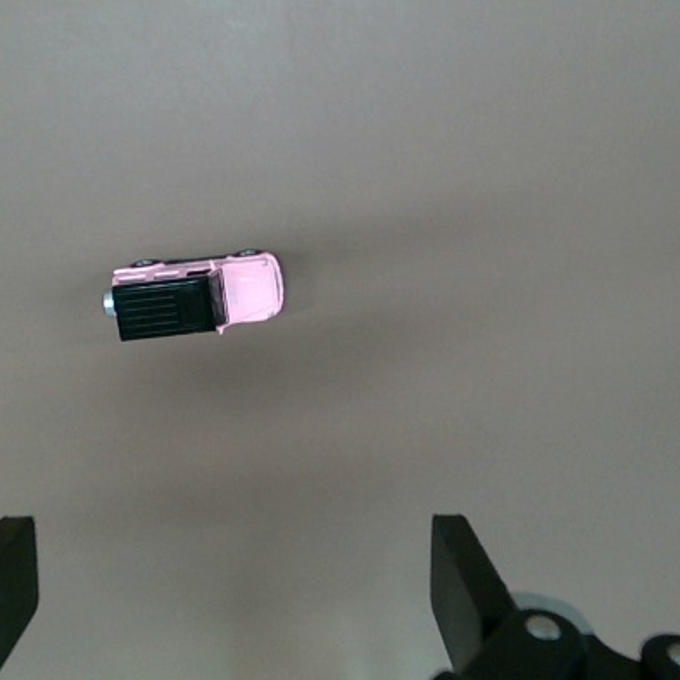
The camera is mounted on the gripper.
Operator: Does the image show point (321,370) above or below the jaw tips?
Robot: above
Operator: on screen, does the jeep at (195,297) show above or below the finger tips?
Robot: above
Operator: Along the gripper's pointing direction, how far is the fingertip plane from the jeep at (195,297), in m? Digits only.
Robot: 0.319
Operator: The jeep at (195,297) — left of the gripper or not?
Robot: yep
